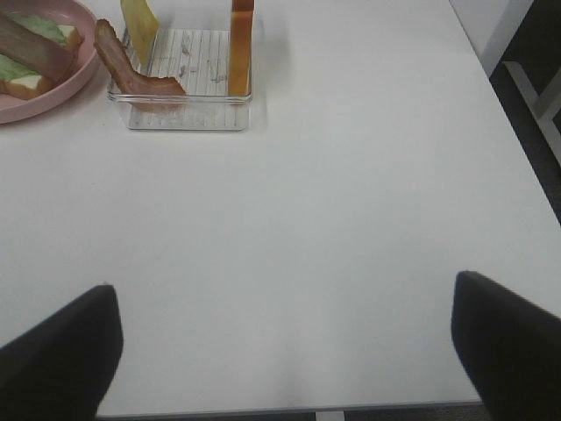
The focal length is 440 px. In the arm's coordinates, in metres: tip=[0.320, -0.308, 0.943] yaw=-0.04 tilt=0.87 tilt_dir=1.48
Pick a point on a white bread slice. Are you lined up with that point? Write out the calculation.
White bread slice: pixel (28, 87)
Spot straight below the gripper: (254, 388)
Error right in the picture ≈ -0.225 m
Error up in the picture ≈ 0.272 m
Picture right, in the arm's axes = (cos(yaw), sin(yaw)) = (cos(-0.04), sin(-0.04)) = (0.999, -0.040)
Picture up, in the arm's axes = (-sin(yaw), cos(yaw)) = (0.040, 0.999)
Move = error right × picture right + error up × picture up = -0.225 × (0.999, -0.040) + 0.272 × (0.040, 0.999) = (-0.214, 0.281) m
Target = tip + move = (0.320, -0.308) + (-0.214, 0.281) = (0.106, -0.027) m
Length of the move = √((-0.214)² + 0.281²) = 0.353 m
Lined up (within 0.02 m)? 0.353 ≥ 0.02, so no
